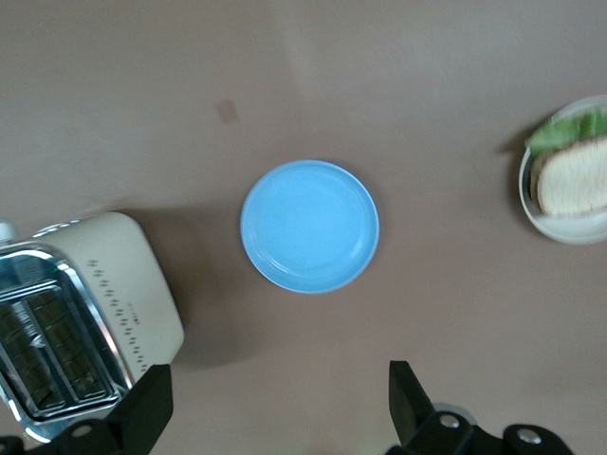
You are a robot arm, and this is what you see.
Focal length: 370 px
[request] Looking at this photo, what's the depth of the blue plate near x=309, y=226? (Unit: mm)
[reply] Around 547 mm
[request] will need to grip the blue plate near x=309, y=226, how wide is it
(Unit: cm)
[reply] Around 20.0 cm
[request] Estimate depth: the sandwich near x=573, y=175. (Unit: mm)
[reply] Around 509 mm
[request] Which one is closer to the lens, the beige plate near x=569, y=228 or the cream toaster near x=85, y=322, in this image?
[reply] The cream toaster
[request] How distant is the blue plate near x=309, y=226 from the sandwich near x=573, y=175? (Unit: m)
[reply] Around 0.377 m
